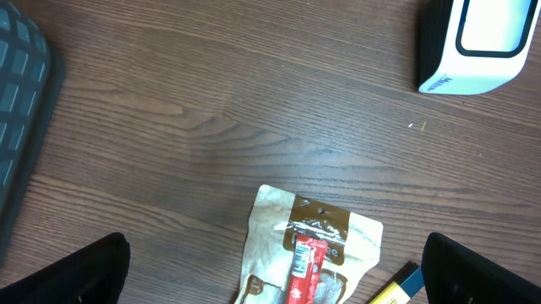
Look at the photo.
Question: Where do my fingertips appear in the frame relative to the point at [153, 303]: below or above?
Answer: Above

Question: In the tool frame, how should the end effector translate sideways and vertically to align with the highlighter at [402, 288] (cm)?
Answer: 15.0 cm to the right, 20.5 cm down

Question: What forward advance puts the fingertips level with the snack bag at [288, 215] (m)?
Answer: Approximately 0.181 m

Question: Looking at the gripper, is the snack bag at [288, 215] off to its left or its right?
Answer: Right

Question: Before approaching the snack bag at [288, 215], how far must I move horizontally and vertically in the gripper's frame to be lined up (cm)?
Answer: 1.9 cm to the right, 13.2 cm down

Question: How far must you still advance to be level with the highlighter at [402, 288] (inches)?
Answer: Approximately 5.6 in

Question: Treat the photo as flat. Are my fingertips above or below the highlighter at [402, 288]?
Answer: Above

